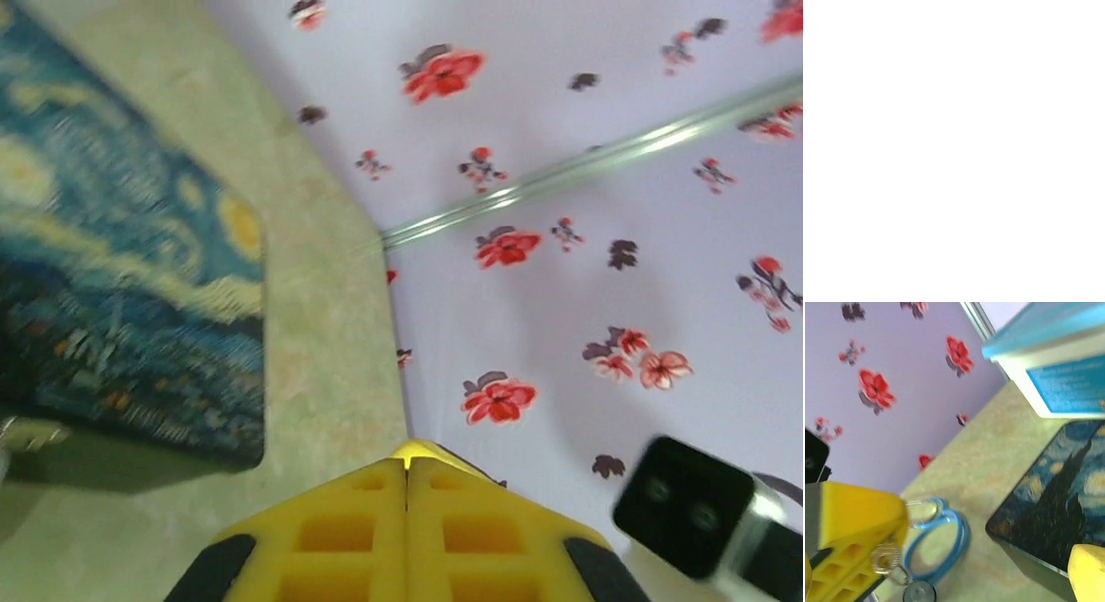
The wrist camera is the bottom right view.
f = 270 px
Judging by eye, the padlock located at 886,556 is 5.0 inches from the camera.
The estimated depth of the spot at pixel 1092,412 from the camera is 17.4 inches.
Taking the stethoscope located at 942,542 as the reference, the spot at pixel 925,308 is farther away by 12.0 inches.
Relative to the camera, the spot at pixel 1081,314 sits at a depth of 12.6 inches.
Measured in 3D, the distance from the spot at pixel 1089,398 to the padlock located at 886,556 is 15.7 inches.
From the lens, the spot at pixel 1039,416 is about 22.4 inches away.
